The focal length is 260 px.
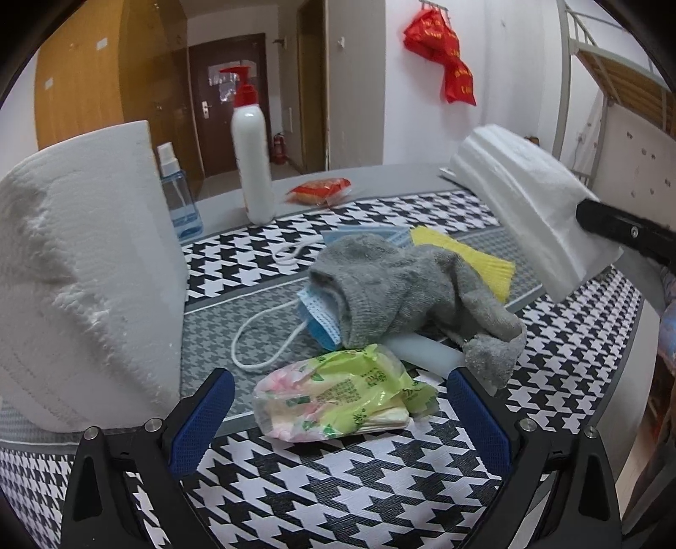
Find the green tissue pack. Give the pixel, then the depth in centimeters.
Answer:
(342,395), 12.0 centimeters

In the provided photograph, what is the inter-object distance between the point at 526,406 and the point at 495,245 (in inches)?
7.94

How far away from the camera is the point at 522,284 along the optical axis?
0.215 meters

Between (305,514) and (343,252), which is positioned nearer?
(305,514)

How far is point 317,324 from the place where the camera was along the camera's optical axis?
155mm

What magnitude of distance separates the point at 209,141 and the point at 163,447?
385.1 centimetres

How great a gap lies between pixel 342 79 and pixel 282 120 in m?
2.033

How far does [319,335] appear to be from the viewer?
6.16 inches

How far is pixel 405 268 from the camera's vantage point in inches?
5.91

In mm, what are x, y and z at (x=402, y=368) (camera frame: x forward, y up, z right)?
(127, -38, 32)

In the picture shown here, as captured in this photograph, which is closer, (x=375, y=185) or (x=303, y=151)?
(x=375, y=185)

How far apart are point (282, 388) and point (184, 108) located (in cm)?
329.9

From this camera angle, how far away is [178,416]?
6.9cm

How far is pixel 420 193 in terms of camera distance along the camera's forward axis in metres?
0.377

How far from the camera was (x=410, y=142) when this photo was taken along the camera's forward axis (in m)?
1.223

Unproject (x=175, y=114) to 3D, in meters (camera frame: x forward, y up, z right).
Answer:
(1.573, 1.627, -1.493)

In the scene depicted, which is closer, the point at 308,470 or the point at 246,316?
the point at 308,470

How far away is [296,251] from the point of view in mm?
255
